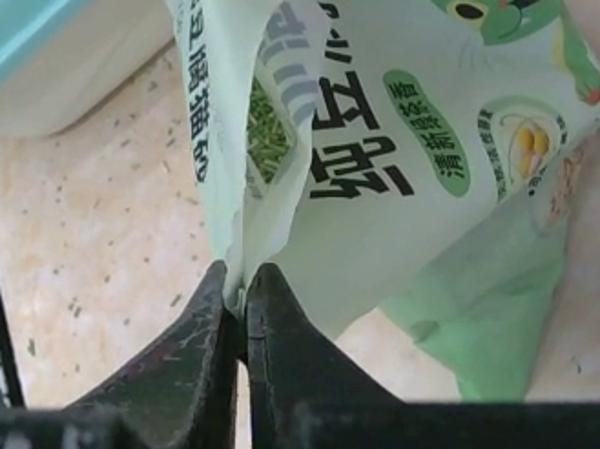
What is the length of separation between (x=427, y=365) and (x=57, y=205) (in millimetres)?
278

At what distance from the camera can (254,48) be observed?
0.442 ft

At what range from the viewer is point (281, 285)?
12.9 centimetres

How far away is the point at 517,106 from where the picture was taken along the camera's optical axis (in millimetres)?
219

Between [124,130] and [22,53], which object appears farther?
[124,130]

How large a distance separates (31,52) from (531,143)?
29.4cm

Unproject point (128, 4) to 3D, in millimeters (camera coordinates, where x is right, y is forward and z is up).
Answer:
(-101, 409, 129)

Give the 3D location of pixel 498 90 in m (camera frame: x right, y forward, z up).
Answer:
(0.061, 0.221, 0.042)

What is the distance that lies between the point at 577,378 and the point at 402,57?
151 millimetres

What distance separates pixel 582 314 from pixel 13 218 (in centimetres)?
37.3

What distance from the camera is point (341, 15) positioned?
218 millimetres

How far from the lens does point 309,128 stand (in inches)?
5.90

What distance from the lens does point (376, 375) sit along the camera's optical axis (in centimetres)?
32.6

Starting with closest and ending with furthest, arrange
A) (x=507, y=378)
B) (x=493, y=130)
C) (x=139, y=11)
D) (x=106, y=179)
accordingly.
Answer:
1. (x=493, y=130)
2. (x=507, y=378)
3. (x=139, y=11)
4. (x=106, y=179)

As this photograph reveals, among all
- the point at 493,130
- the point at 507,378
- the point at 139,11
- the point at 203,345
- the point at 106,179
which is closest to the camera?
the point at 203,345

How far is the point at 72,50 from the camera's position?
41.5 centimetres

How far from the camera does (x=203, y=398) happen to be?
0.08m

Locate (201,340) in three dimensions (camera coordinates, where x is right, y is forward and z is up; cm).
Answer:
(-1.4, 10.0, -1.6)

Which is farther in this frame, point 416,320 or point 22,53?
point 22,53

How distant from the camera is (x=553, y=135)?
221mm

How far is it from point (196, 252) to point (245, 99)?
276 millimetres

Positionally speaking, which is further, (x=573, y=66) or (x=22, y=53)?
(x=22, y=53)

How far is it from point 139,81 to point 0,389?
0.21 meters
